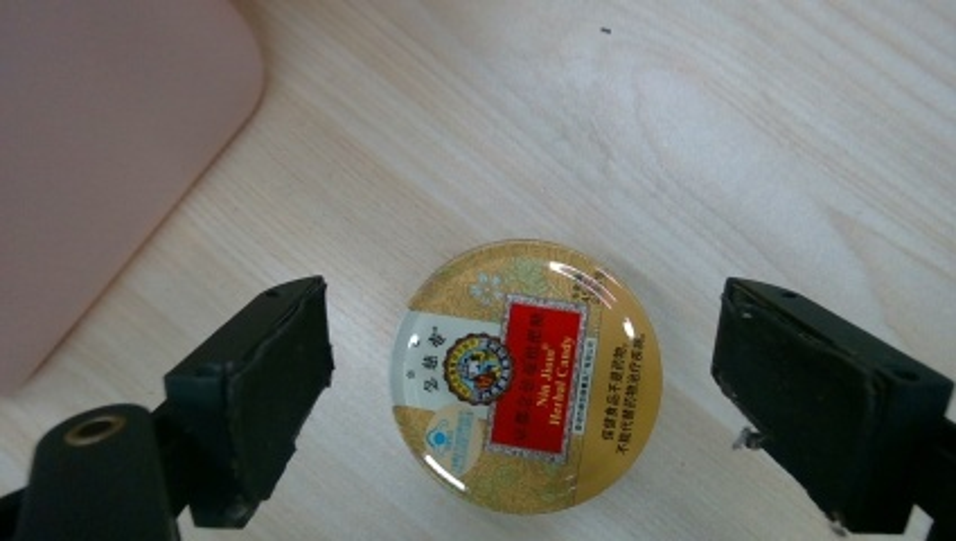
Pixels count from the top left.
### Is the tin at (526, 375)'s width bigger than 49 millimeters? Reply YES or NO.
YES

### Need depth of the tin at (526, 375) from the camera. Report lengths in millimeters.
126 millimeters

